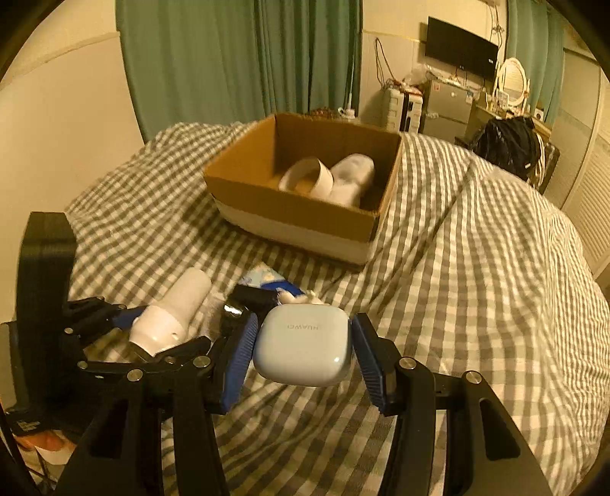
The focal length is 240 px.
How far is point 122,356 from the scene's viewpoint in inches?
6.80

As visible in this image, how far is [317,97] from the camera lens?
1942 mm

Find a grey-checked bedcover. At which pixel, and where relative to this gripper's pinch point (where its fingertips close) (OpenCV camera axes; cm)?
(477, 285), offset (15.8, -0.9, 4.5)

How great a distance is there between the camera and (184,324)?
169 millimetres

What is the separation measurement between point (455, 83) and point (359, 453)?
2191mm

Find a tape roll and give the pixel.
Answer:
(308, 177)

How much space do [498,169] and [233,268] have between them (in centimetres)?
66.5

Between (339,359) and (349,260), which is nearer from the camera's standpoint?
(339,359)

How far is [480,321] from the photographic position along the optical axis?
14.1cm

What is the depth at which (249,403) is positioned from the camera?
0.183m

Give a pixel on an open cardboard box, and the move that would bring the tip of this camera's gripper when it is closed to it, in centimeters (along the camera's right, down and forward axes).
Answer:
(289, 213), offset (-1.7, -8.1, 11.5)

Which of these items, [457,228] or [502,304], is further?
[457,228]

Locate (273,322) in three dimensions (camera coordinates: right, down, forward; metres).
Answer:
(-0.015, 0.032, 0.108)

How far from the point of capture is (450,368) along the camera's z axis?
0.113m

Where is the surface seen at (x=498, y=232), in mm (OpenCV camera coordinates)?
(259, -31, 235)

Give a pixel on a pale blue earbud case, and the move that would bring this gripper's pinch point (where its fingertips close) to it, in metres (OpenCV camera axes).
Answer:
(303, 350), offset (-0.002, 0.004, -0.034)

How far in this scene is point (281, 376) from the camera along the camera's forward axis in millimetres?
92

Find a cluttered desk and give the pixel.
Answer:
(488,117)

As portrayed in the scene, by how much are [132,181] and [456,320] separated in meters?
0.458

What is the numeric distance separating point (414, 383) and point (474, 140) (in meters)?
1.465

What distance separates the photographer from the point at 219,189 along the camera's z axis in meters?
0.264

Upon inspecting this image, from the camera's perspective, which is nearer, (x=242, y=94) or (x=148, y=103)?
(x=148, y=103)
